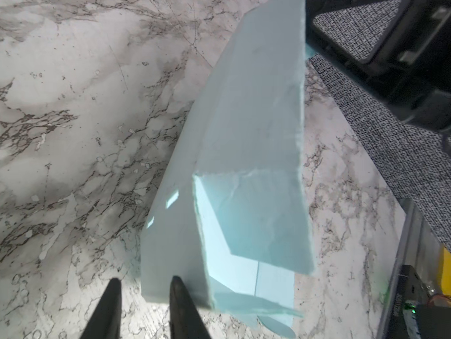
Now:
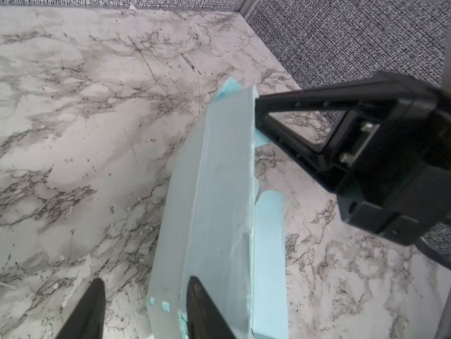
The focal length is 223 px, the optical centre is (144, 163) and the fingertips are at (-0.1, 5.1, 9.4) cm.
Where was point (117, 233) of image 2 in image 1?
[107, 170]
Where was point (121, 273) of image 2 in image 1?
[114, 217]
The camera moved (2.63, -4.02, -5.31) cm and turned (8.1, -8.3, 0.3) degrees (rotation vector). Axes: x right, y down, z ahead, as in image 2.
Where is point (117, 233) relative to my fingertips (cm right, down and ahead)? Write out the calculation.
Same point in image 1: (107, 170)
Lens distortion: small, but non-square pixels can throw off triangulation
Depth ≈ 25.1 cm
Right of the camera ≈ -3.0 cm
Down from the camera ≈ 7.4 cm
Offset = (right, down, depth) - fingertips = (-3.0, 7.4, 25.1) - (-0.1, 5.1, 9.4) = (-2.9, 2.3, 15.7) cm
Between the fingers? no
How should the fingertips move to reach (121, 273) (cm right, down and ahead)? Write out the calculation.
Same point in image 1: (114, 217)
Lens distortion: small
Without the rotation = (114, 217) rotated by (-8.1, 8.3, -0.3) degrees = (146, 251)
Parallax in x = 146 - 121 = 25 px
Pixels from centre = 146 - 144 = 2 px
Depth = (focal length * move right - pixels from centre * move ahead) / parallax = (223 * 2.63 - 2 * (-5.31)) / 25 = (586.49 - (-10.62)) / 25 = 597.11 / 25 = 23.9 cm
Right of the camera ≈ -2.5 cm
Down from the camera ≈ 11.1 cm
Offset = (right, down, depth) - fingertips = (-2.5, 11.1, 23.9) - (-0.1, 5.1, 9.4) = (-2.4, 6.0, 14.5) cm
Between the fingers? no
